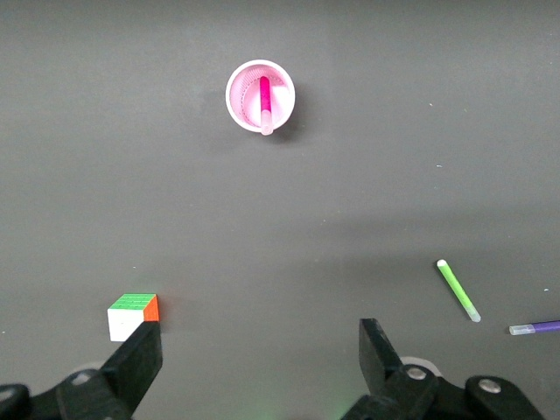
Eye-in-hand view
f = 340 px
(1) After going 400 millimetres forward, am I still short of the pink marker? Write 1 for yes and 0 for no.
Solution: 0
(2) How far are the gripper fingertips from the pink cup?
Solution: The separation between the fingertips and the pink cup measures 414 millimetres.
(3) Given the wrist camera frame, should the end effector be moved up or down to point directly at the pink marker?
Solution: In the gripper's camera frame, the direction toward the pink marker is up.
